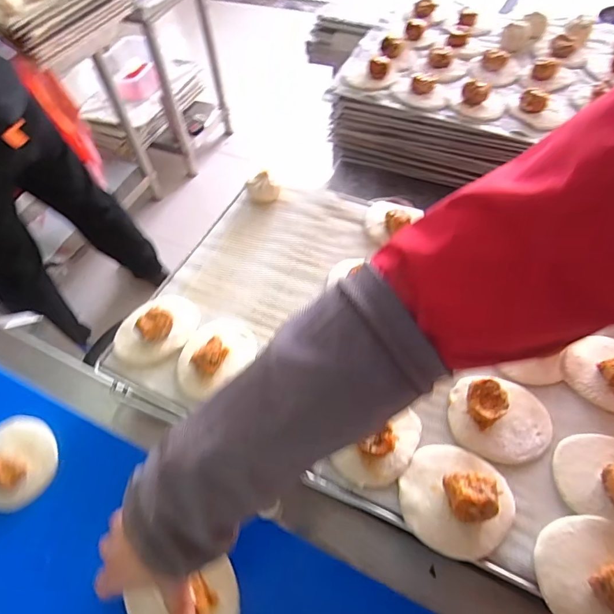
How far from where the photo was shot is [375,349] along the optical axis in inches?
10.88

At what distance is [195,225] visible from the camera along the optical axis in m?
1.945

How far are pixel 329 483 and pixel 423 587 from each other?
0.132 m

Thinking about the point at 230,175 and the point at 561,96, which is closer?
the point at 561,96

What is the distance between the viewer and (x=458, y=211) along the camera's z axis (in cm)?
24.5

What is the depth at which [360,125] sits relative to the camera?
782 mm

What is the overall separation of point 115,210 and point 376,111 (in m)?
0.951

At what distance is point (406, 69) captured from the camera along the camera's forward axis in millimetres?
786

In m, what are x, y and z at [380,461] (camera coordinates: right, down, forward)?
(0.072, 0.151, 0.424)

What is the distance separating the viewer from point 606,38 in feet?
2.601

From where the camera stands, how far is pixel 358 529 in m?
0.450

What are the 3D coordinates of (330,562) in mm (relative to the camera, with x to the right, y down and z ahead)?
(23, 253, 434)

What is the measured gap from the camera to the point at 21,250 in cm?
106.3

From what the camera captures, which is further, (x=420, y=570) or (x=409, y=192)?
(x=409, y=192)

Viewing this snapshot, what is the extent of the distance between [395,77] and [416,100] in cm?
8.8

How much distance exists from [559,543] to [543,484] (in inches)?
1.94

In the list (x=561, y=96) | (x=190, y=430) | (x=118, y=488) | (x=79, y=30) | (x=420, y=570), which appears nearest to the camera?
(x=190, y=430)

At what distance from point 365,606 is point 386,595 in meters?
0.022

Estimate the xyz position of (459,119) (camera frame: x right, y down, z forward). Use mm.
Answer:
(254, -313, 697)

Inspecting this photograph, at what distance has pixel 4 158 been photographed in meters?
0.883

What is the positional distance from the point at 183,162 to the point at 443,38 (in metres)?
1.412

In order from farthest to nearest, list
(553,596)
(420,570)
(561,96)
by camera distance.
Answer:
(561,96), (420,570), (553,596)

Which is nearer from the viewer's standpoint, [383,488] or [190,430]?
[190,430]
